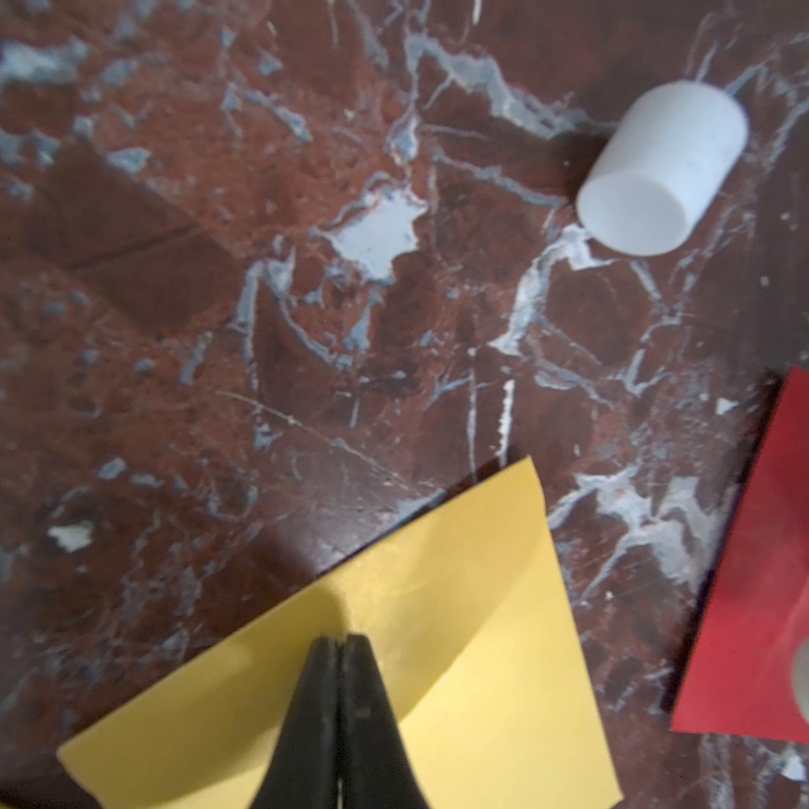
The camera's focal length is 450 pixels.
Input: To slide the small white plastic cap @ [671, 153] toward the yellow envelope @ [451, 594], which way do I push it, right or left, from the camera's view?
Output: left
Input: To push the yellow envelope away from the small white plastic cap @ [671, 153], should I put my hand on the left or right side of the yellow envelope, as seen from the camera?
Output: right
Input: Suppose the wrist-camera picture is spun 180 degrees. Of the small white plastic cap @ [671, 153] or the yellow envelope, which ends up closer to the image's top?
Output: the yellow envelope
